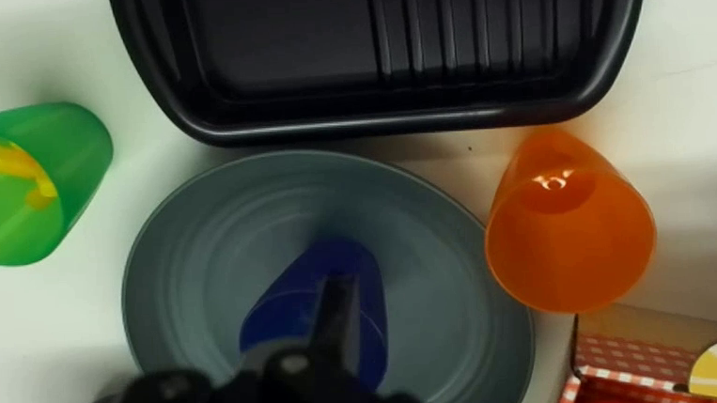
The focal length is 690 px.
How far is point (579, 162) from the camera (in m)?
0.321
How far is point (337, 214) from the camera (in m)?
0.413
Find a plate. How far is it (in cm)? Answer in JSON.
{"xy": [236, 224], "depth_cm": 41.8}
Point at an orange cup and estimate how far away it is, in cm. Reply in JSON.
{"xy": [569, 236], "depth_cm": 38.0}
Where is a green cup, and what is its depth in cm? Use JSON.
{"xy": [10, 168], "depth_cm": 38.3}
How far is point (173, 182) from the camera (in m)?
0.419
